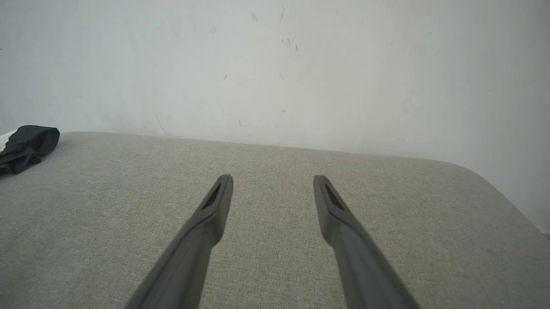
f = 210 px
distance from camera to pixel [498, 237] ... 10 inches.
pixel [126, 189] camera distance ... 13 inches.
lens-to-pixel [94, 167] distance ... 15 inches.
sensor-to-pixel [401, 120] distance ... 20 inches.
